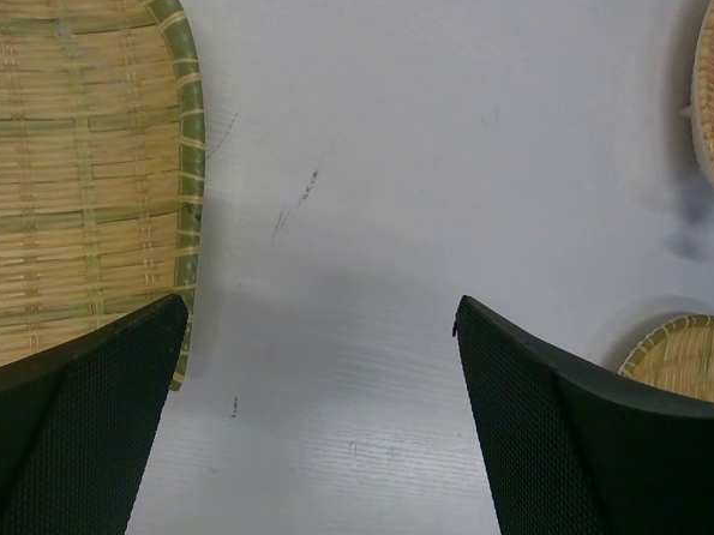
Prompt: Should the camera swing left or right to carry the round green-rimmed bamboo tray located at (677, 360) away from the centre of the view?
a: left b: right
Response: a: left

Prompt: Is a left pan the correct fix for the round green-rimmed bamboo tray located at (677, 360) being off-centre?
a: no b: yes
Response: a: no

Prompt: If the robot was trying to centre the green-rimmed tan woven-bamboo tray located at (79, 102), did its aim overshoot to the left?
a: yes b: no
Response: b: no

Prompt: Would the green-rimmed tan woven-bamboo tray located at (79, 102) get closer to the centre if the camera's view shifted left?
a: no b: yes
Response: b: yes

